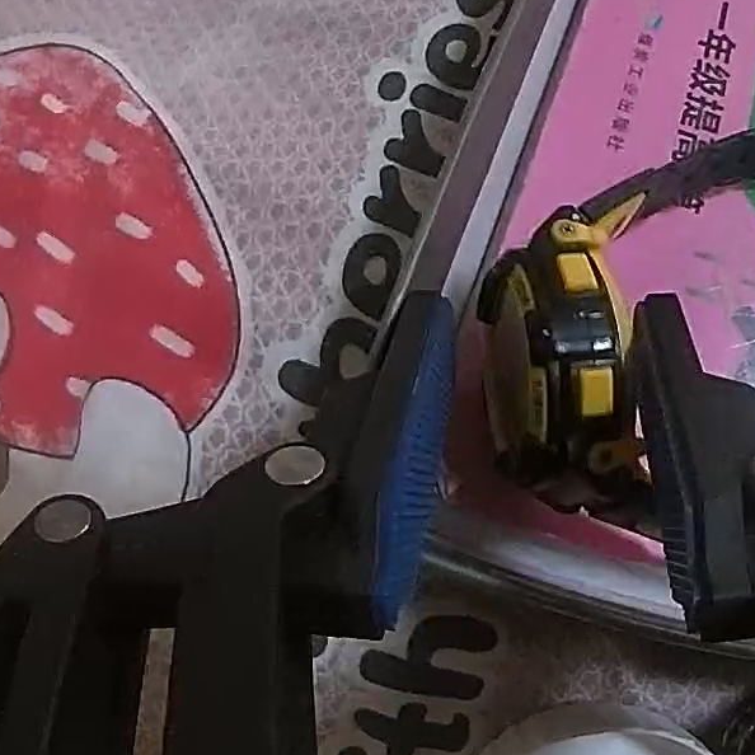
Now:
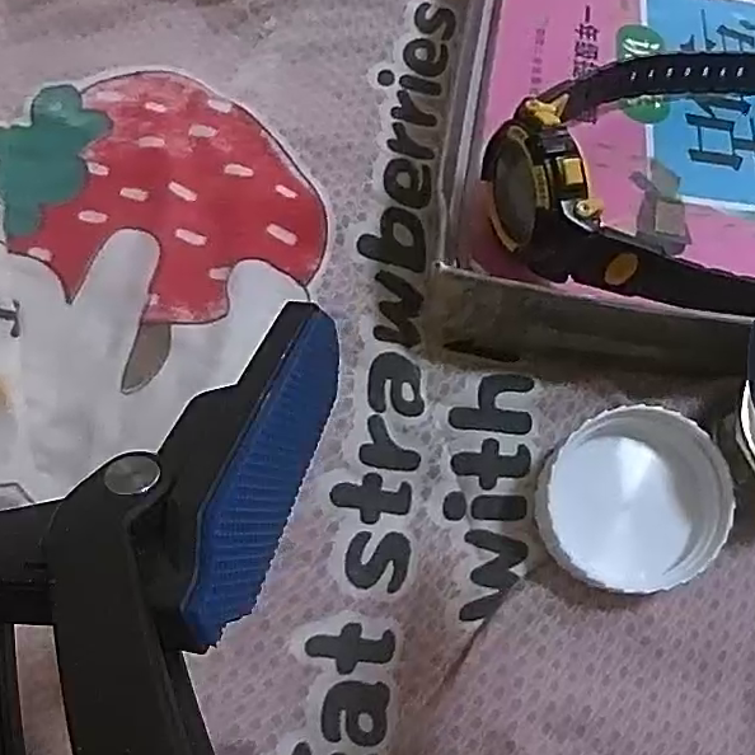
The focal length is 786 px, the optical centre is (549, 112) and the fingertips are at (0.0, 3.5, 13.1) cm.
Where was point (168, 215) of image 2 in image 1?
[31, 280]
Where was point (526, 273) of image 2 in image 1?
[513, 495]
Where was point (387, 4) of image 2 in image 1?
out of view
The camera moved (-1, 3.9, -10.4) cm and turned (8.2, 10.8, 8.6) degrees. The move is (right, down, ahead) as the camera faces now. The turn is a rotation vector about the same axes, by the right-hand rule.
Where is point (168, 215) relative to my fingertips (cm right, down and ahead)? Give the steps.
Match in image 1: (31, 280)
Lens distortion: too large to triangulate
Depth by eye: about 21.0 cm
Right of the camera: about -11.2 cm
Down from the camera: about 3.0 cm
From the fingertips = (right, down, depth) - fingertips = (-11.2, 3.0, 21.0) - (0.0, 3.5, 13.1) = (-11.2, -0.5, 7.9) cm
If I closed now, would that point be between the fingertips? no
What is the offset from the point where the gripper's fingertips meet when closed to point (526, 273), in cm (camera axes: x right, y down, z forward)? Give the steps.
Match in image 1: (513, 495)
Lens distortion: significant, but it mostly cancels in the depth
With the camera's turn undone = (513, 495) rotated by (-8.2, -10.8, -8.6) degrees = (426, 669)
Disparity in y = 669 - 273 = 396 px
Pixels from centre = 669 - 112 = 557 px
Depth = (focal length * move down - pixels from centre * move ahead) / disparity = (786 * 3.9 - 557 * (-10.4)) / 396 = (3065.4 - (-5792.8)) / 396 = 8858.2 / 396 = 22.4 cm
Right of the camera = (x - centre x) * depth / focal length = (526 - 549) * 22.4 / 786 = -0.7 cm
Down from the camera = (y - centre y) * depth / focal length = (273 - 112) * 22.4 / 786 = 4.6 cm
From the fingertips = (right, down, depth) - fingertips = (-0.7, 4.6, 22.4) - (0.0, 3.5, 13.1) = (-0.7, 1.1, 9.3) cm
If I closed now, would that point be between the fingertips? no
